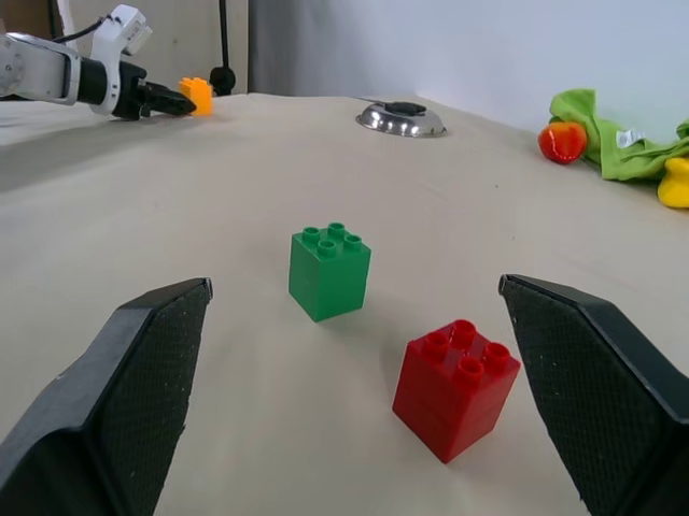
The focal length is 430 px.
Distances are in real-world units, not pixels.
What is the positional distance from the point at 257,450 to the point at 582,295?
0.131 metres

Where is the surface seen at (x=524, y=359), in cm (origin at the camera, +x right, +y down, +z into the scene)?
(4.2, 2.3, 9.4)

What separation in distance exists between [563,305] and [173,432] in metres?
0.076

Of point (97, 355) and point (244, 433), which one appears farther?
point (244, 433)

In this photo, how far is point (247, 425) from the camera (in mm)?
172

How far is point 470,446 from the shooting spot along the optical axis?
173 mm

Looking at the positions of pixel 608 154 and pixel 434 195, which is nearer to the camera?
pixel 434 195

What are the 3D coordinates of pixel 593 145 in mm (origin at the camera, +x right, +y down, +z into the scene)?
(345, -150, 566)

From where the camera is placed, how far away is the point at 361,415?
18.2cm

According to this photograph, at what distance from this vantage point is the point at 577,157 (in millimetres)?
551

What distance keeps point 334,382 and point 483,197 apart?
294mm

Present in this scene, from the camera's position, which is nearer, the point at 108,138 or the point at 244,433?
the point at 244,433

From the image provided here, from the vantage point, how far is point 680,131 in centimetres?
47.9

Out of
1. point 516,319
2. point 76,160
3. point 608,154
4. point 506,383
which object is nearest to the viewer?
point 516,319

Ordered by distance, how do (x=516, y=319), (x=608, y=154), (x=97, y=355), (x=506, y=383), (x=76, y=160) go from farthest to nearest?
(x=608, y=154)
(x=76, y=160)
(x=506, y=383)
(x=516, y=319)
(x=97, y=355)

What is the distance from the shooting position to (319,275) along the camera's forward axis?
8.49 inches

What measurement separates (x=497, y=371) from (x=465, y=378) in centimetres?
1.6

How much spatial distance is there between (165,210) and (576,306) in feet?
1.042

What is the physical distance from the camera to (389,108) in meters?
0.644

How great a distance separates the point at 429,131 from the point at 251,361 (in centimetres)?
51.5

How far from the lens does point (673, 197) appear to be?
0.451 meters

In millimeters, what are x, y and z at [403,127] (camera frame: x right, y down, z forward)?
(94, -187, 612)

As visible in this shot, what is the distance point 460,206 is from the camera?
39.3 cm
